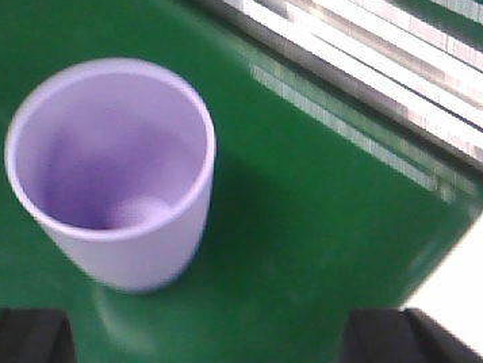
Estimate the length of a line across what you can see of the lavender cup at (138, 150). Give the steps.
True size ≈ 7.7 cm
Opposite edges: (51, 238), (197, 92)
Size in pixels = √((197 - 51)² + (238 - 92)²) = 206 px
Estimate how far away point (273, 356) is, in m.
0.307
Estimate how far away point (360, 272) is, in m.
0.323
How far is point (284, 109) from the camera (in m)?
0.367
